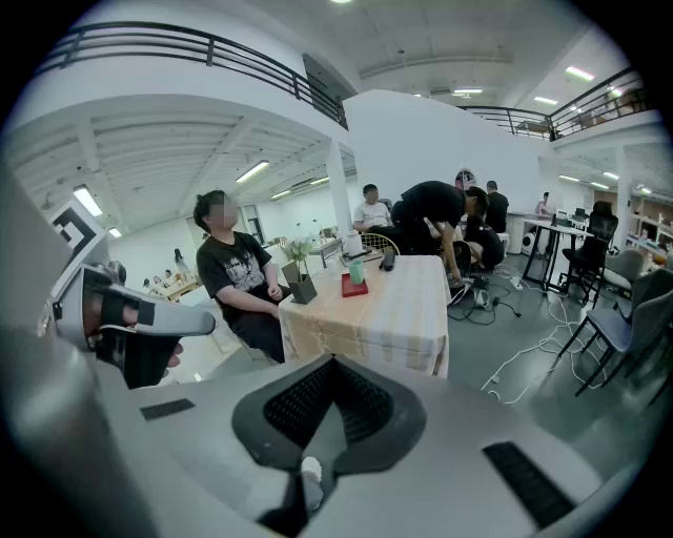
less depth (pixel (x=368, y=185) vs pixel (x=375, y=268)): Pixel (x=375, y=268).
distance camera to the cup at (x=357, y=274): 65.8 cm.
